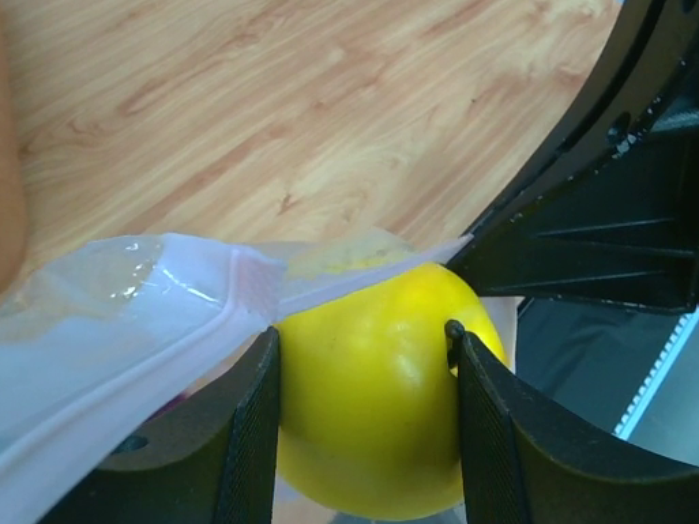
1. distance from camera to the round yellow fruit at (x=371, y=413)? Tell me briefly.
The round yellow fruit at (x=371, y=413) lies at roughly 12.5 cm from the camera.
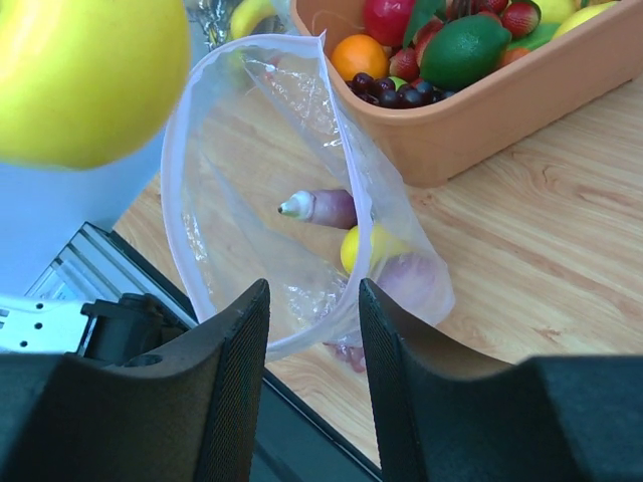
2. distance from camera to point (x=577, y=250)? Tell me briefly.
Point (x=577, y=250) lies at roughly 39.7 cm from the camera.
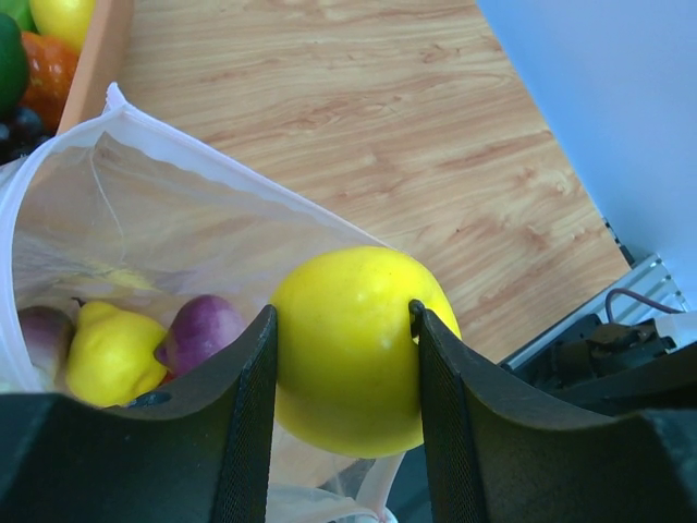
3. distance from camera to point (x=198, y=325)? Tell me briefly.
Point (x=198, y=325) lies at roughly 29.6 cm from the camera.
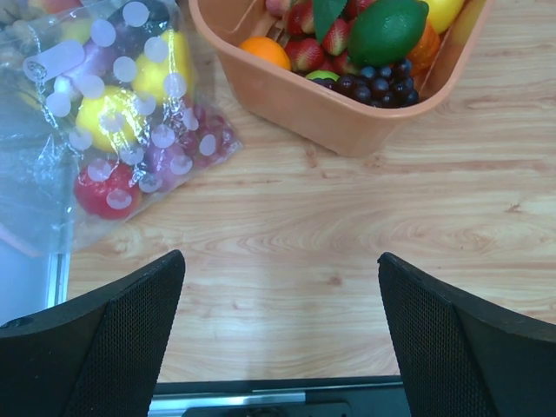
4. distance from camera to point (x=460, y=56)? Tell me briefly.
Point (x=460, y=56) lies at roughly 31.3 cm from the camera.
